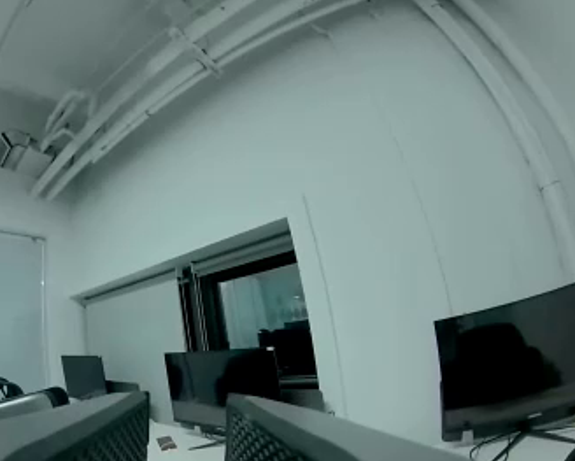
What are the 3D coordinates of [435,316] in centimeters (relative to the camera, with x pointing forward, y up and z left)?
(100.5, -30.5, -58.7)

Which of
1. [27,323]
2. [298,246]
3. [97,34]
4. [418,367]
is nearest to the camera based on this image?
[418,367]

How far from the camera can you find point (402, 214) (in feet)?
3.73

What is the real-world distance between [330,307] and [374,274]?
224 mm

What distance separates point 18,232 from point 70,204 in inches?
25.36

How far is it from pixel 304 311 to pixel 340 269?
372 mm

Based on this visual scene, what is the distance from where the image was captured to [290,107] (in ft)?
4.69

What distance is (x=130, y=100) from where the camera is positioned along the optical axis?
67.84 inches

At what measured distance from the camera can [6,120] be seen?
62.41 inches

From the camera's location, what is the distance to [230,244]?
4.789 ft

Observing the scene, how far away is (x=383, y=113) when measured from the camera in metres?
1.26

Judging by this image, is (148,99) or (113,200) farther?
(113,200)

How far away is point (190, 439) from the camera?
3.238ft

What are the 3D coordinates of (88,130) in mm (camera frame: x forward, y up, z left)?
(1454, 761, 1298)

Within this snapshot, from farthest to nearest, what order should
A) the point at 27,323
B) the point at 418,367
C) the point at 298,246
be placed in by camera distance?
the point at 27,323 > the point at 298,246 > the point at 418,367

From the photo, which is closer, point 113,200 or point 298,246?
point 298,246

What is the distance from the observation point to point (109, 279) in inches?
64.44

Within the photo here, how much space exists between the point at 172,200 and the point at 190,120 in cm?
58.3

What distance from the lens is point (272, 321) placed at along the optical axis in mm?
1433

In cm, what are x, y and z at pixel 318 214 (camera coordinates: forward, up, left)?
(125.1, 7.1, -13.8)

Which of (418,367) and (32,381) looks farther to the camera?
(32,381)

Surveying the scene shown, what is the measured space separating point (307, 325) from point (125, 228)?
1.43 metres

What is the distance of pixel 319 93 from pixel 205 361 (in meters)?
1.43
